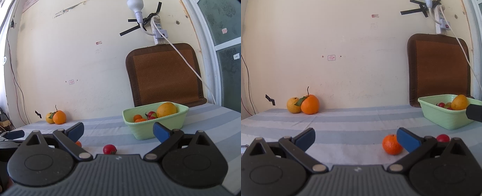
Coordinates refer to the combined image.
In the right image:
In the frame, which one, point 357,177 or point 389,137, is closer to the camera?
point 357,177

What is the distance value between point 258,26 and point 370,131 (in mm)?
791

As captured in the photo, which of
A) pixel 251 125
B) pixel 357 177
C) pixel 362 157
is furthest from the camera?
pixel 251 125

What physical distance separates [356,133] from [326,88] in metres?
0.31

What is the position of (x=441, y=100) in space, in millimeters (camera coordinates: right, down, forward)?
(283, 8, 397)

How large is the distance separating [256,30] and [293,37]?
0.952 ft

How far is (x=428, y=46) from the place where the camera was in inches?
18.69

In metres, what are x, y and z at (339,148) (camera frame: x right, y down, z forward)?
(-0.043, 0.101, 0.241)

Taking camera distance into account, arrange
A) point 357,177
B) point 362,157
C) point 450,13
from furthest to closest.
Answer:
point 450,13 → point 362,157 → point 357,177

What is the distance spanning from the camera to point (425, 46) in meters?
0.48

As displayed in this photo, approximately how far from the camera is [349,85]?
54.9 centimetres

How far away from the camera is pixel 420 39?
46.9 cm

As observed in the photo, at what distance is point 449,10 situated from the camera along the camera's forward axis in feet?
1.48

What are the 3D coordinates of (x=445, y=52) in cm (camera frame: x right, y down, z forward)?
(38.6, -20.9, 48.0)

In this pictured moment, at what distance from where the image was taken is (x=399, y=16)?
1.562 feet

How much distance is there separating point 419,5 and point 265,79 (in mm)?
856

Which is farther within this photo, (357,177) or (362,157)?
(362,157)

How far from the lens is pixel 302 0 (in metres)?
0.45

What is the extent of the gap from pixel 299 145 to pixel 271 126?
0.35 m

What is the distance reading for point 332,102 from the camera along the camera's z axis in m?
0.57

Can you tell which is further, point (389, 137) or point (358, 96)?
point (358, 96)

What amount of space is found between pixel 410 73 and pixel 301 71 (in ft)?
1.58

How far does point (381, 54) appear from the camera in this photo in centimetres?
51.8
